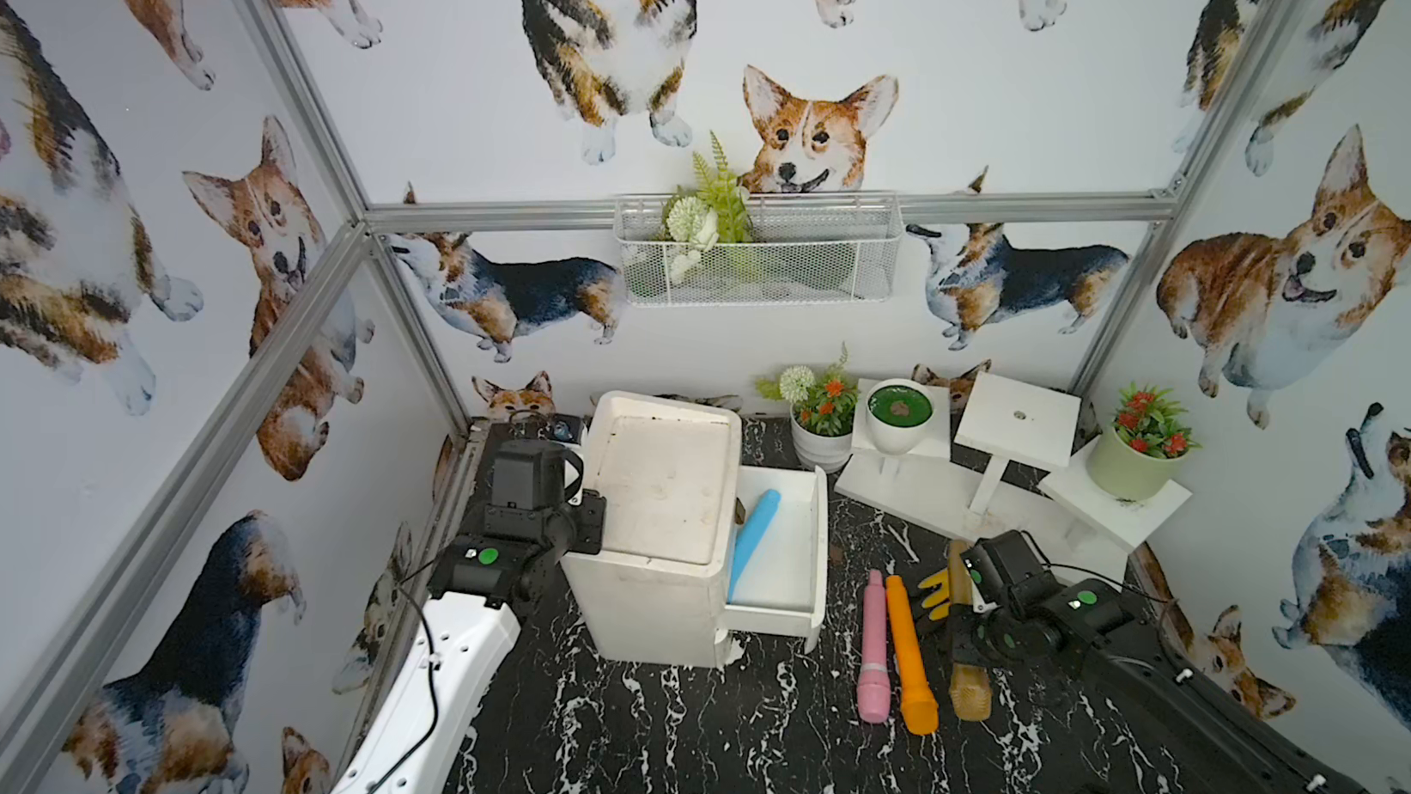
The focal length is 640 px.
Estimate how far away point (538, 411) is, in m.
1.27
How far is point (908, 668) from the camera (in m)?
0.89
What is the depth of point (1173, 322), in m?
1.00
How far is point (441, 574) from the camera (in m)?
0.51
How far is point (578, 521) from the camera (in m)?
0.68
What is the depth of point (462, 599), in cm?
49.7
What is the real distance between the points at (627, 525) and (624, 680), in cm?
26.0
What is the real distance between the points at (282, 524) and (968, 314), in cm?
106.3
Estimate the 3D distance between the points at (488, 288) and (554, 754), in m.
0.72
